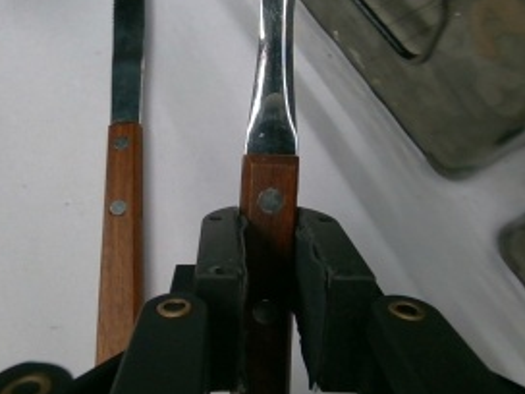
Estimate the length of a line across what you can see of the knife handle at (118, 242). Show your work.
Actual span ≈ 1.4 cm
Opposite edges: (104, 242), (142, 244)
Span in pixels = sqrt((142 - 104)^2 + (244 - 242)^2) = 38 px
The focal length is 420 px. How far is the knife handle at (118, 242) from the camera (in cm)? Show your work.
Distance from the camera = focal length * actual span / span in pixels = 420 * 1.4 / 38 = 15.5 cm
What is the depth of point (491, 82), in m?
0.110
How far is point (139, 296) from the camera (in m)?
0.151
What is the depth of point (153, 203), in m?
0.166
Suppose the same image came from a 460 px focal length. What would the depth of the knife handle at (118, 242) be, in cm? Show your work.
Distance from the camera = focal length * actual span / span in pixels = 460 * 1.4 / 38 = 16.9 cm
